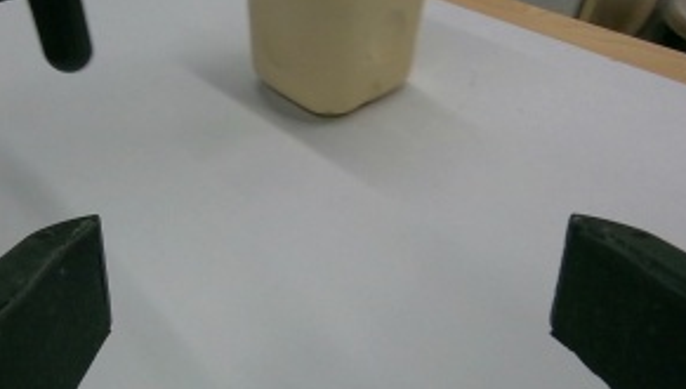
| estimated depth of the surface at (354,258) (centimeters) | 22.9 |
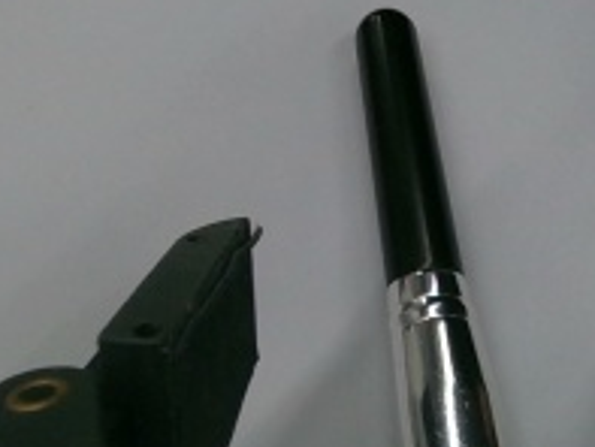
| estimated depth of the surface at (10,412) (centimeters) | 6.5 |
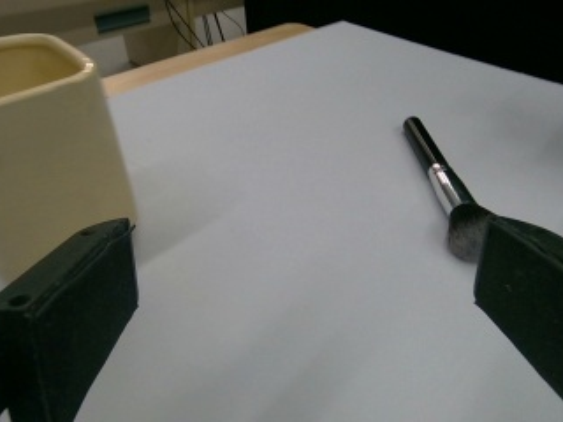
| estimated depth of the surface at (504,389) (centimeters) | 18.3 |
